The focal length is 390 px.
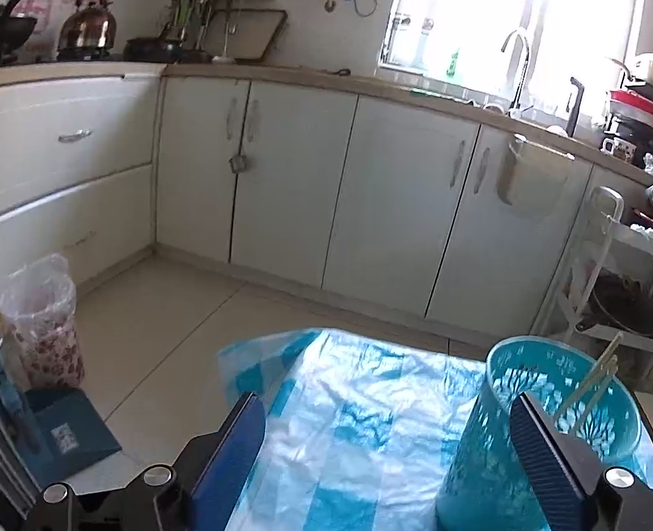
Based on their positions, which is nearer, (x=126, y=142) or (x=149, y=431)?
(x=149, y=431)

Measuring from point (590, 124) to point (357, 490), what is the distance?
1720mm

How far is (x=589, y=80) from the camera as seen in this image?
50.79 inches

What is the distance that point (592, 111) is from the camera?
132.9cm

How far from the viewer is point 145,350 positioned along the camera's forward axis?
1.04 m

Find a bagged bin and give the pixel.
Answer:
[43, 321]

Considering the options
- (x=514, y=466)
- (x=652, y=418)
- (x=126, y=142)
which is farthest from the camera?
(x=126, y=142)

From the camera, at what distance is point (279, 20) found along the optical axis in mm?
1521

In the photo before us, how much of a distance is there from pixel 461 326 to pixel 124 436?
1091 mm

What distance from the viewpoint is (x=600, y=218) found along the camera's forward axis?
0.84 metres

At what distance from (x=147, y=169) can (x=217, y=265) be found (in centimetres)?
46.9

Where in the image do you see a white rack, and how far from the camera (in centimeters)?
[634,277], 95.5 centimeters

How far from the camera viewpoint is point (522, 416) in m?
0.10

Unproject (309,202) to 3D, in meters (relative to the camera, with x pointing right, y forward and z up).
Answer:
(-0.057, 1.263, 0.206)

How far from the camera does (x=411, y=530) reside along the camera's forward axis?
26.6 centimetres

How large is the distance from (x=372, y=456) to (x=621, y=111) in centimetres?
147.8

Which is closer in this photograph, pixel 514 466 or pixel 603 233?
pixel 514 466

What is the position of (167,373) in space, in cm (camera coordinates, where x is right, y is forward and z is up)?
(-44.5, 97.9, -28.4)

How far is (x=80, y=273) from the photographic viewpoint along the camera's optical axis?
3.718 feet

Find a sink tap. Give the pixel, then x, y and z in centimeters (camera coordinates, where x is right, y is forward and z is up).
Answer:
(523, 72), at (78.1, 133.0, 82.9)
